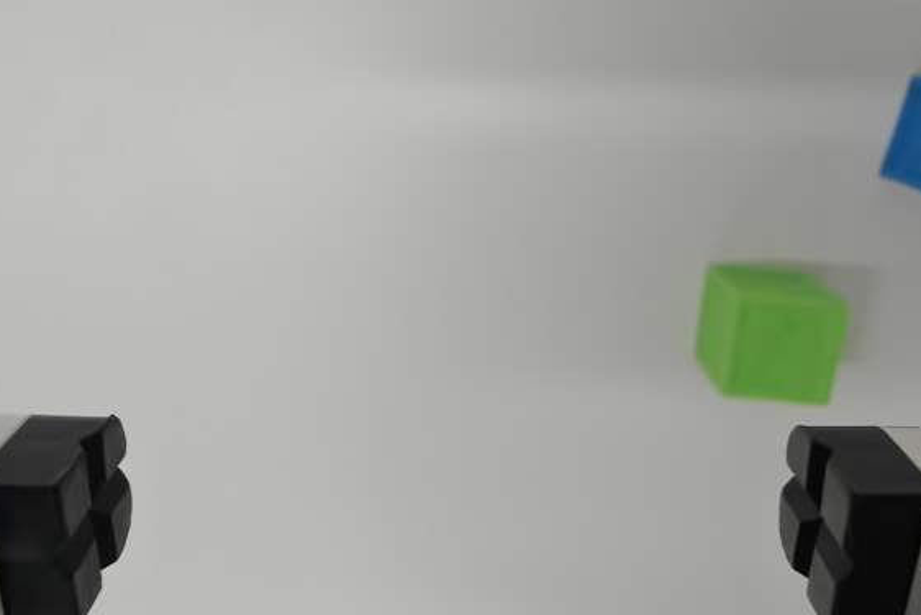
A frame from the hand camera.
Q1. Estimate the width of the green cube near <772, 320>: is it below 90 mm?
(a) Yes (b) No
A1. a

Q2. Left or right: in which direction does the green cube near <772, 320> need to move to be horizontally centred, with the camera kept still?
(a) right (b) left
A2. b

